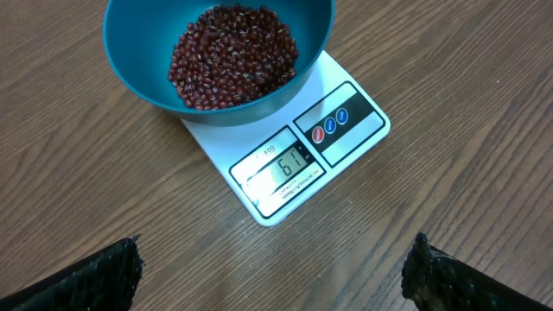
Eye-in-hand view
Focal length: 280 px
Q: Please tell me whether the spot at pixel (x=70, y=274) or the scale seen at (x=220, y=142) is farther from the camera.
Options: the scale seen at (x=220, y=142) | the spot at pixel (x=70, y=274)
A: the scale seen at (x=220, y=142)
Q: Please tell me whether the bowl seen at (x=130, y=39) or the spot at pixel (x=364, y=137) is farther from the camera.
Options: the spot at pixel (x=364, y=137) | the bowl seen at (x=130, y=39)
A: the spot at pixel (x=364, y=137)
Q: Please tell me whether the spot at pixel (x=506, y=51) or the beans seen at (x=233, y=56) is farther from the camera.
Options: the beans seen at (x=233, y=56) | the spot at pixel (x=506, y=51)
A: the spot at pixel (x=506, y=51)
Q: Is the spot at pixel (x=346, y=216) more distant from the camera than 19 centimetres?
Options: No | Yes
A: Yes
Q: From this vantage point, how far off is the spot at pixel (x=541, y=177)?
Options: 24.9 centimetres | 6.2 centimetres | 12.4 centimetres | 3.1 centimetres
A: 24.9 centimetres
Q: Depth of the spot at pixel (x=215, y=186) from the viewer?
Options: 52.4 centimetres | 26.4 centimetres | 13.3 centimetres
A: 26.4 centimetres
